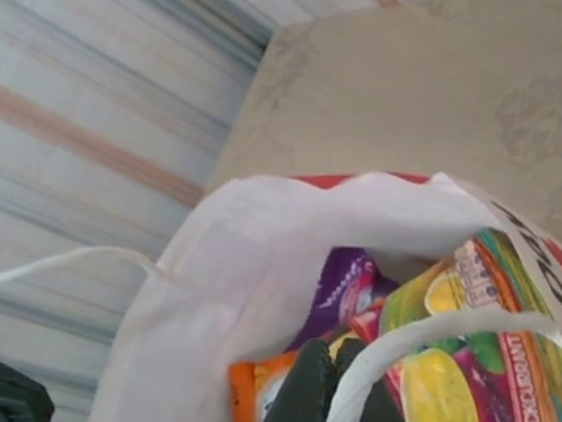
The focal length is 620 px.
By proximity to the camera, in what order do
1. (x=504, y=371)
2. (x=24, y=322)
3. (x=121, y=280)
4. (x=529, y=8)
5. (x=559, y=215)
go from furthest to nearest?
1. (x=121, y=280)
2. (x=24, y=322)
3. (x=529, y=8)
4. (x=559, y=215)
5. (x=504, y=371)

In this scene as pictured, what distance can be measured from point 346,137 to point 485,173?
0.656 feet

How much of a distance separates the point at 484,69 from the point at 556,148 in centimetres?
12.4

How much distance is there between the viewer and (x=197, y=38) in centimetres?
91.1

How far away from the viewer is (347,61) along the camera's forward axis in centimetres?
73.2

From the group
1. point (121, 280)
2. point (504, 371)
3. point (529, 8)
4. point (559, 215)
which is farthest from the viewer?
point (121, 280)

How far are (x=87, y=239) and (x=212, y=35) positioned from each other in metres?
0.34

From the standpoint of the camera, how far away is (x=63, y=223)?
0.84 m

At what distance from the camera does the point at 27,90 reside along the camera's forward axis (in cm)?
79.6

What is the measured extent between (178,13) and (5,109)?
10.64 inches

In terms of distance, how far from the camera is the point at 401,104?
2.054 feet

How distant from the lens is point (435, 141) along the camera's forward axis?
568mm

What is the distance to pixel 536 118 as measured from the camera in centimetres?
49.0

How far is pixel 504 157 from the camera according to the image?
0.50 meters

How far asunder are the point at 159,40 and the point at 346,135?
0.36m

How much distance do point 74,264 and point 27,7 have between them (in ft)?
1.11

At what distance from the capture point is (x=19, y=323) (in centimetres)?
82.9

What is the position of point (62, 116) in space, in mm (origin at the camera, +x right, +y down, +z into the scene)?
(-285, -124, 823)

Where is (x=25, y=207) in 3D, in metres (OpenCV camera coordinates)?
(-0.324, -0.006, 0.814)

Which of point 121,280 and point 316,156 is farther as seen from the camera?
point 121,280

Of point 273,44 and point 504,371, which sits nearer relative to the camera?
point 504,371

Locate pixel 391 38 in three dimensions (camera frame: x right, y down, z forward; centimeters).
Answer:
(12.6, -19.6, 68.3)
